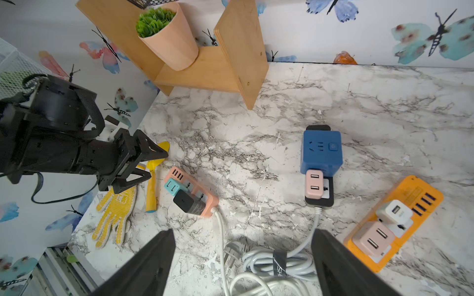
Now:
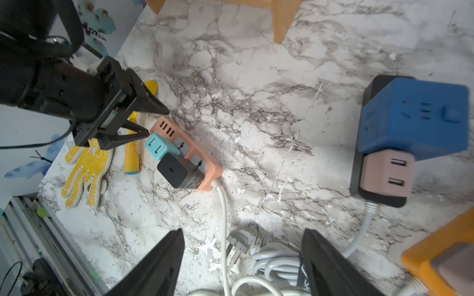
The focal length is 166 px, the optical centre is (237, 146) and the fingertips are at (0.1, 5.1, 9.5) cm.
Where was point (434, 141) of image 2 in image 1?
[326, 162]
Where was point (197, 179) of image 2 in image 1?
[200, 206]
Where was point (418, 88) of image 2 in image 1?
[316, 134]
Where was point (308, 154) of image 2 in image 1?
[276, 180]
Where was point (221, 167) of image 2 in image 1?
[217, 198]
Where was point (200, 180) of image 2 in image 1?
[203, 207]
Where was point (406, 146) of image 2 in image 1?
[316, 166]
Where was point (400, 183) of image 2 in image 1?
[317, 188]
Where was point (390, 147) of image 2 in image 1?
[310, 168]
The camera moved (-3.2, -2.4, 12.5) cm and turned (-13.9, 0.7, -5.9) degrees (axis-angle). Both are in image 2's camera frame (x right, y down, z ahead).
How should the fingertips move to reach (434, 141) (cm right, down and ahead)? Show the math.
Match in image 1: (326, 162)
Lens distortion: small
Without the rotation = (326, 162) rotated by (13.9, -0.7, 5.9) degrees = (323, 131)
Disparity in x = 323 - 434 = -111 px
Pixels from centre = 323 - 237 = 86 px
Depth = (focal length * move right - pixels from centre * move ahead) / disparity = (166 * (-3.2) - 86 * 12.5) / (-111) = (-531.2 - 1075) / (-111) = -1606.2 / (-111) = 14.5 cm
Right of the camera = (x - centre x) * depth / focal length = (434 - 237) * 14.5 / 166 = 17.2 cm
Down from the camera = (y - centre y) * depth / focal length = (141 - 146) * 14.5 / 166 = -0.4 cm
Offset = (right, down, depth) - fingertips = (17.2, -0.4, 14.5) - (0.1, 5.1, 9.5) = (17.1, -5.5, 5.0) cm
Would the fingertips close on that exact spot? no
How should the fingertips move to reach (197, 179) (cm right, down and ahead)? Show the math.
Match in image 1: (200, 206)
Lens distortion: small, but non-square pixels can throw off triangulation
Depth by eye: about 25.0 cm
Right of the camera: about -6.1 cm
Down from the camera: about 4.6 cm
Offset = (right, down, depth) - fingertips = (-6.1, 4.6, 25.0) - (0.1, 5.1, 9.5) = (-6.2, -0.5, 15.5) cm
Would the fingertips close on that exact spot? no
